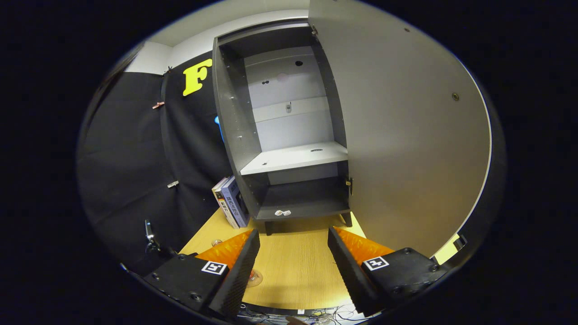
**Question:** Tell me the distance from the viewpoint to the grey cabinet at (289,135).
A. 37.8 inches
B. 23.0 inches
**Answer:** B.

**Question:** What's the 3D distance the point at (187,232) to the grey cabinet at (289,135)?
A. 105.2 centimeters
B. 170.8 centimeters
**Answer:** A.

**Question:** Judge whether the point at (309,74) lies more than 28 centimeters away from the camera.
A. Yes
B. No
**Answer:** A.

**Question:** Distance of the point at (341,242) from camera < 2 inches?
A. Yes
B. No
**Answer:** B.

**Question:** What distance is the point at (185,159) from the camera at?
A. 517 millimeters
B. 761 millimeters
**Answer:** B.

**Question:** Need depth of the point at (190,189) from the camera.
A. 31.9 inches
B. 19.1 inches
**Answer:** A.

